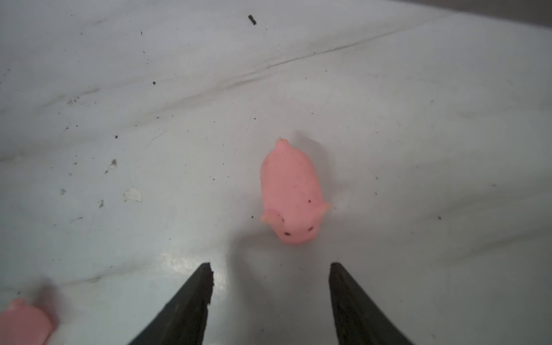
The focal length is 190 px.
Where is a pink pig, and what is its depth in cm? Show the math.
Pixel: (296, 207)
Endpoints: (262, 191), (321, 191)
Span in the image = 321 − 262 = 59 px
Real span ≈ 2.9 cm
Depth = focal length × real span ÷ span in the image = 190 × 2.9 ÷ 59 = 9.3 cm
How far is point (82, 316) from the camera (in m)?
0.116
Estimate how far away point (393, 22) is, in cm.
12.4
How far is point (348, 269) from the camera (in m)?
0.107
